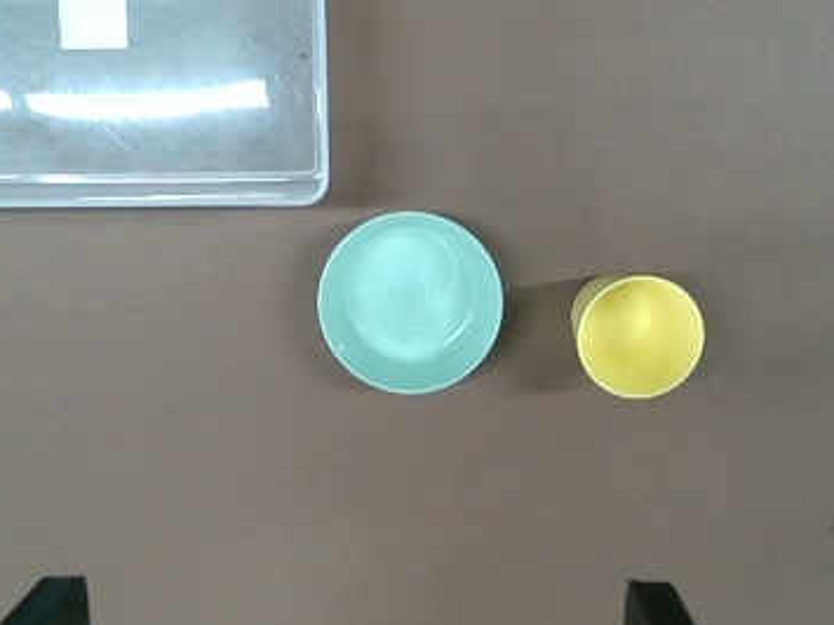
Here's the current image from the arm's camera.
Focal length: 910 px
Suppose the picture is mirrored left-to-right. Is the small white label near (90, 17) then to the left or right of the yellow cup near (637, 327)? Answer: Right
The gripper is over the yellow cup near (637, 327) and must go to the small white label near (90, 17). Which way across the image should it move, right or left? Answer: Left
